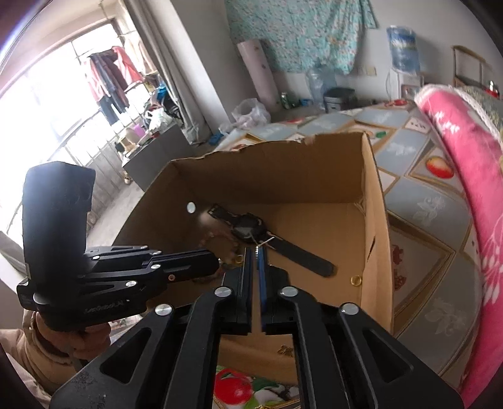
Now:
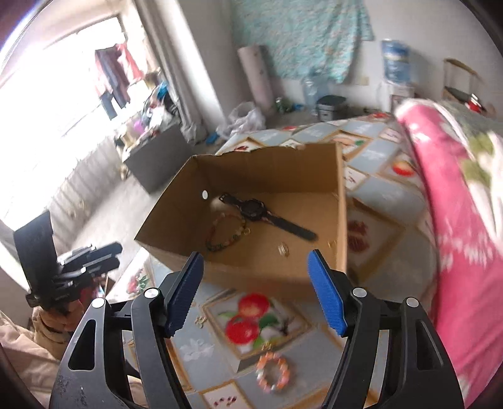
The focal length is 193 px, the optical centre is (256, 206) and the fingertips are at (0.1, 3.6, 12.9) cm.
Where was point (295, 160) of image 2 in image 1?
[301, 159]
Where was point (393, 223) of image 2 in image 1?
[436, 246]
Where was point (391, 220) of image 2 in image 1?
[432, 240]
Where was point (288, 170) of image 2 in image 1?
[294, 173]
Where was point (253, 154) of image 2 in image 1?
[245, 153]
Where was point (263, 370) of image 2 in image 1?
out of view
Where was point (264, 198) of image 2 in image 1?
[263, 211]
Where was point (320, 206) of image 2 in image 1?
[339, 223]
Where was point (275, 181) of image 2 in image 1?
[278, 188]
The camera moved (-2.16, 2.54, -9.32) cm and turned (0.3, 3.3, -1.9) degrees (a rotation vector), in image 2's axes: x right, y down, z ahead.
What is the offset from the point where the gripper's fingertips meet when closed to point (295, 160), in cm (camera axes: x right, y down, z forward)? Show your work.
Match in image 1: (301, 159)
Lens distortion: small
Without the rotation = (301, 159) rotated by (-0.3, -3.3, 1.9) degrees = (291, 162)
Disparity in x = 291 - 295 = -4 px, too small to triangulate
Depth: about 31.9 cm
Right of the camera = (x - centre x) * depth / focal length = (295 - 256) * 31.9 / 193 = 6.4 cm
Down from the camera = (y - centre y) * depth / focal length = (160 - 206) * 31.9 / 193 = -7.6 cm
From the fingertips = (right, down, depth) - fingertips = (6.4, -7.6, 31.9) - (0.1, 3.6, 12.9) = (6.3, -11.2, 19.0) cm
Between the fingers? no
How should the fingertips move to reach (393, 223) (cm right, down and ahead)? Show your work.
Match in image 1: (436, 246)
Lens distortion: too large to triangulate
Depth: about 25.0 cm
Right of the camera: about 21.8 cm
Down from the camera: about 2.8 cm
From the fingertips = (right, down, depth) - fingertips = (21.8, 2.8, 25.0) - (0.1, 3.6, 12.9) = (21.7, -0.8, 12.1) cm
Between the fingers? no
